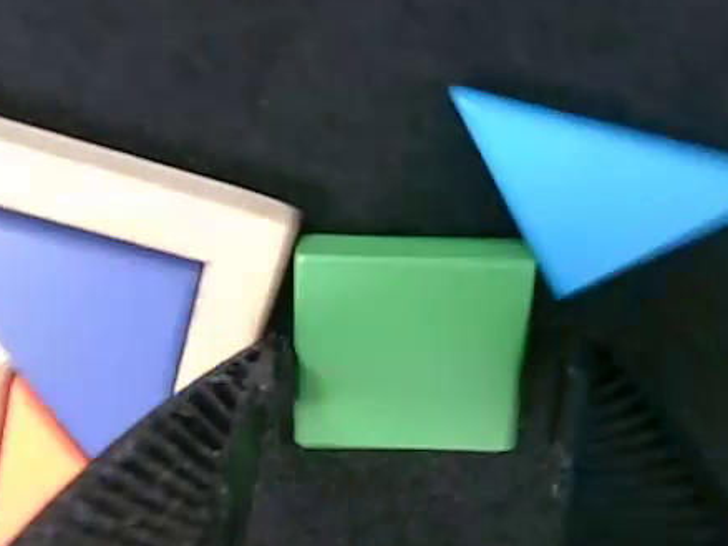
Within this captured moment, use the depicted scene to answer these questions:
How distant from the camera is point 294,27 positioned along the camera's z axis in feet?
0.347

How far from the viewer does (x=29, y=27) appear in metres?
0.106

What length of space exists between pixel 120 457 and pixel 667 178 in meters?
0.083

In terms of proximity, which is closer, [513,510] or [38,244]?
[38,244]

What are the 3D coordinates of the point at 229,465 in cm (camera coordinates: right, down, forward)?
(-1.8, 2.6, 10.0)

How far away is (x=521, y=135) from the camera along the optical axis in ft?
0.341

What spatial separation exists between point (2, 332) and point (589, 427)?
0.290 feet

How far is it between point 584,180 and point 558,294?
0.059ft

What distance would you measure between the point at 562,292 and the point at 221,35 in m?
0.062

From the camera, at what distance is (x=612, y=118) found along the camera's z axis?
11.1 cm

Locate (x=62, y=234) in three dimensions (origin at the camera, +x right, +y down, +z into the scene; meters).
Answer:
(-0.044, -0.006, 0.110)

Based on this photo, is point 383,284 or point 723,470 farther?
point 723,470

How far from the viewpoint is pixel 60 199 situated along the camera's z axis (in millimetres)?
108

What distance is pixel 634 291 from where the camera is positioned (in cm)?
12.3

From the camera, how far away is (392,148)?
0.371ft

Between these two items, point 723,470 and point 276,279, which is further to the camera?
point 723,470

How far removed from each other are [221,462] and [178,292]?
0.092 ft

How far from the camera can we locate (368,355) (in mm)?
117

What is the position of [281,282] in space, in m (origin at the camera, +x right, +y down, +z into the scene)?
(-0.013, 0.002, 0.121)

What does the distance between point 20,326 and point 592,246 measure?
0.087 metres

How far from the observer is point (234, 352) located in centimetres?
11.9
